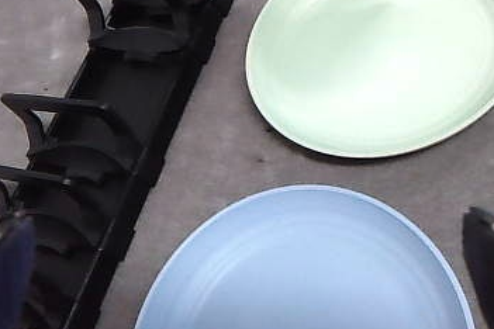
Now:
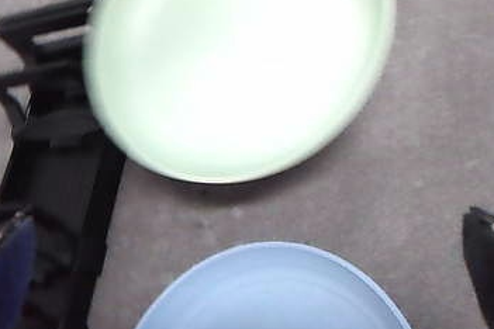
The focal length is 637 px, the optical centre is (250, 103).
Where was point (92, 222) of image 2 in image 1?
[155, 137]
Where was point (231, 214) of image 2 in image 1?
[293, 155]
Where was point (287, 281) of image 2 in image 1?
[342, 228]
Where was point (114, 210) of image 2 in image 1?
[177, 130]
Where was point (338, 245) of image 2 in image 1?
[398, 204]
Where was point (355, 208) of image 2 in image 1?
[421, 173]
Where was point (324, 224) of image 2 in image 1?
[387, 182]
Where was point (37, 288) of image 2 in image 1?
[94, 187]
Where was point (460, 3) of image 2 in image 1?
out of view
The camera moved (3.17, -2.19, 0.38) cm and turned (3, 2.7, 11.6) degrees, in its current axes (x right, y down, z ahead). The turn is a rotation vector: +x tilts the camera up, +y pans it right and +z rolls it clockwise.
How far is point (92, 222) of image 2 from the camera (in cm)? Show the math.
Same point in image 1: (155, 137)
Lens distortion: small
Without the rotation = (155, 137) rotated by (-3, -2.7, -11.6) degrees = (136, 192)
Parallax in x = 136 - 92 = 44 px
Pixels from centre = 136 - 250 = -114 px
Depth = (focal length * move right - pixels from centre * move ahead) / parallax = (637 * 3.17 - (-114) * 0.38) / 44 = (2019.29 - (-43.32)) / 44 = 2062.61 / 44 = 46.9 cm
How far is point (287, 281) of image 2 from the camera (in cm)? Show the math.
Same point in image 1: (342, 228)
Lens distortion: small
Without the rotation = (342, 228) rotated by (-3, -2.7, -11.6) degrees = (339, 244)
Parallax in x = 339 - 287 = 52 px
Pixels from centre = 339 - 250 = 89 px
Depth = (focal length * move right - pixels from centre * move ahead) / parallax = (637 * 3.17 - 89 * 0.38) / 52 = (2019.29 - 33.82) / 52 = 1985.47 / 52 = 38.2 cm
